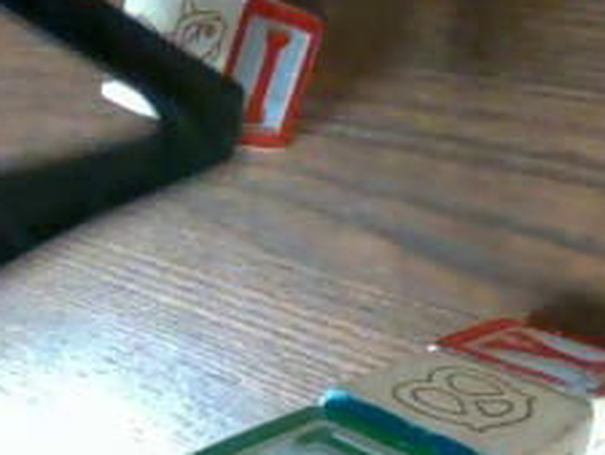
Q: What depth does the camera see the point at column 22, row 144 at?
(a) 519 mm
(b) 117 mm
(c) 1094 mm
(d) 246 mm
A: (d) 246 mm
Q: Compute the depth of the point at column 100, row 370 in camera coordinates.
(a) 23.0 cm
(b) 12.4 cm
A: (a) 23.0 cm
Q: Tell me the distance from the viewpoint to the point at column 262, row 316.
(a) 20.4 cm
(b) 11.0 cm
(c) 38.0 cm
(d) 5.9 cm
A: (a) 20.4 cm
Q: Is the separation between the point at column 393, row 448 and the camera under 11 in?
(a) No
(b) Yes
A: (b) Yes
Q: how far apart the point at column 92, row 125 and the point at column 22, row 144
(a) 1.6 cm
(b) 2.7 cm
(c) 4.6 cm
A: (b) 2.7 cm
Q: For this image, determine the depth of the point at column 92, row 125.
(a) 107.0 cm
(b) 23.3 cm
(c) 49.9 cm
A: (b) 23.3 cm
